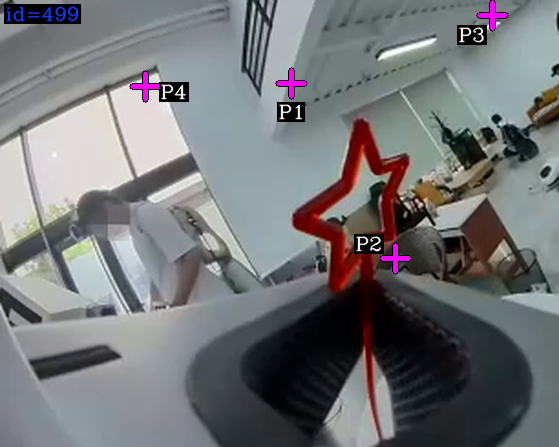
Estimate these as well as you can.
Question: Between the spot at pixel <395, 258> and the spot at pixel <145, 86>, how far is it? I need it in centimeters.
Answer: ~481 centimetres

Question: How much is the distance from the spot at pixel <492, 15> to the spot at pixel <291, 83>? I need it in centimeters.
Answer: ~448 centimetres

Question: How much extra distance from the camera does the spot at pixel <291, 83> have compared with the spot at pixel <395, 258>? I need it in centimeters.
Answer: ~117 centimetres

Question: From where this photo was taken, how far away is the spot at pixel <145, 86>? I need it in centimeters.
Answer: ~442 centimetres

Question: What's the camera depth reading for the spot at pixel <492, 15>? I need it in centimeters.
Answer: ~313 centimetres

